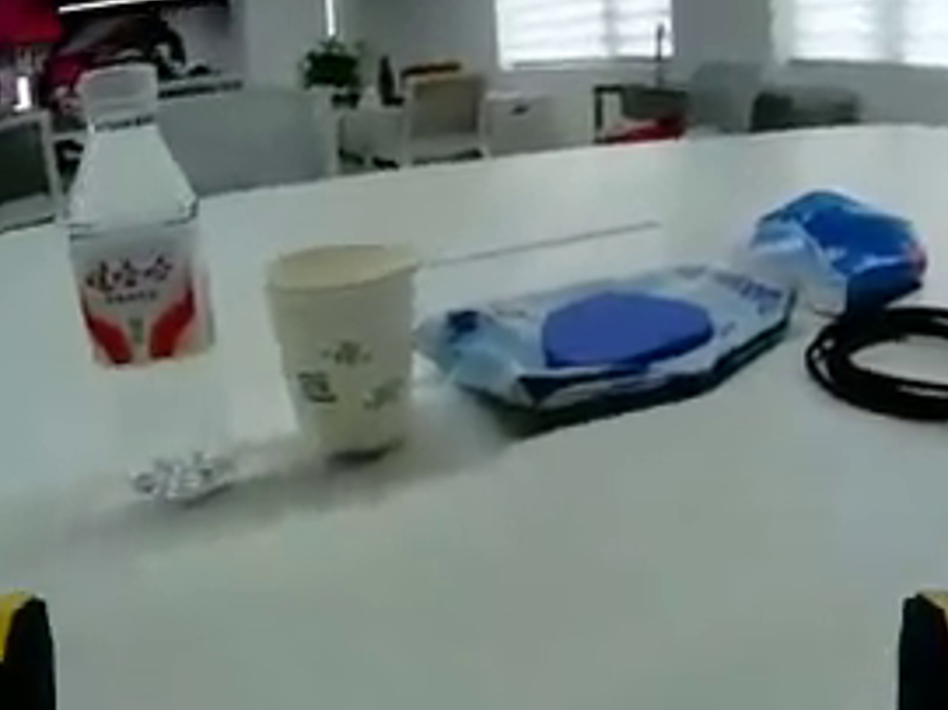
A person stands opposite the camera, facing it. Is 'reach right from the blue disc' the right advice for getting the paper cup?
yes
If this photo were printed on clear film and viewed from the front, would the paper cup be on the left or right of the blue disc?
left
